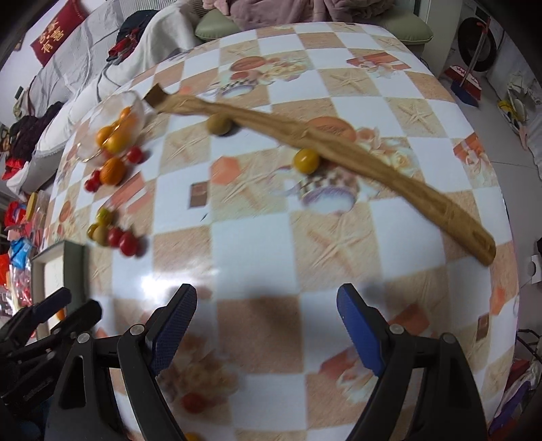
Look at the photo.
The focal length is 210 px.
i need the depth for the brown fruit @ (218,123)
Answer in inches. Depth: 7.1 in.
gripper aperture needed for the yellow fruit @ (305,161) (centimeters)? Something like 2.1 cm.
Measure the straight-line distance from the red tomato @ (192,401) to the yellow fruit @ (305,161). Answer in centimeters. About 23.5 cm, straight-line.
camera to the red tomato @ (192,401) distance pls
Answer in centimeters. It's 13.7 cm away.
